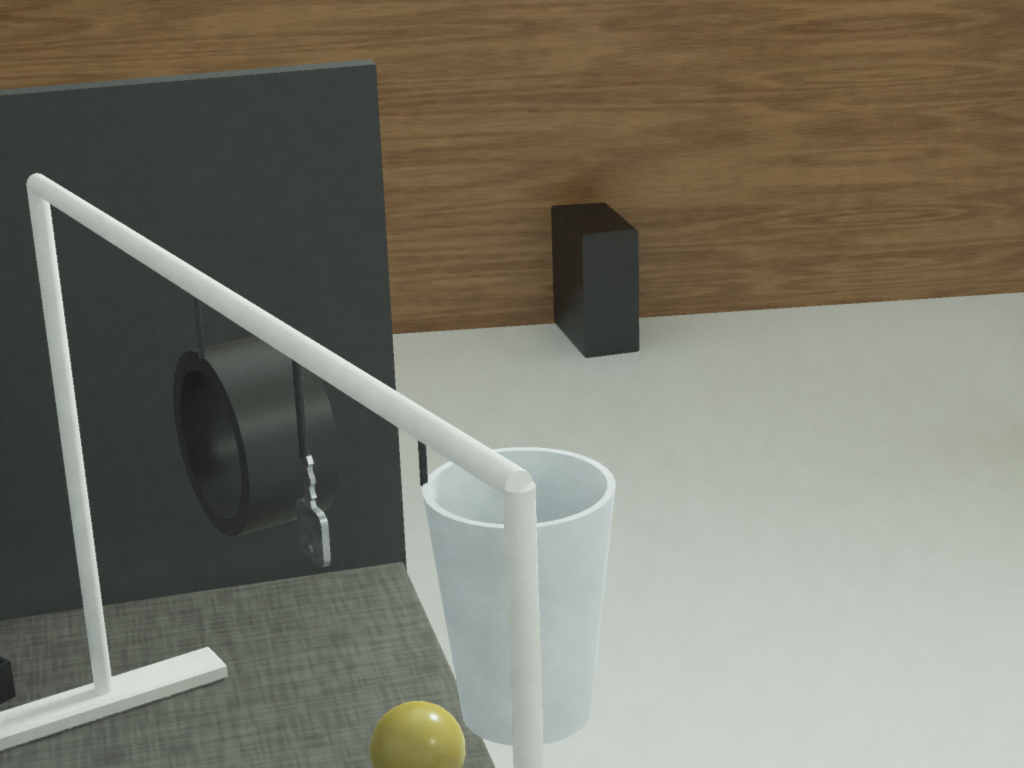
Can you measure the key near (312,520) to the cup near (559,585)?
0.168m.

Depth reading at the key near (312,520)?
0.803m.

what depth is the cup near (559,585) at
0.674m.

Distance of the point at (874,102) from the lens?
3.763m.

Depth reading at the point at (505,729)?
0.703m.

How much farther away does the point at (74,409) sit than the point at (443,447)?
0.435m.

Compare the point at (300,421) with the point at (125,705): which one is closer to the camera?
The point at (300,421).

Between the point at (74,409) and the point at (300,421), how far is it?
0.358m.

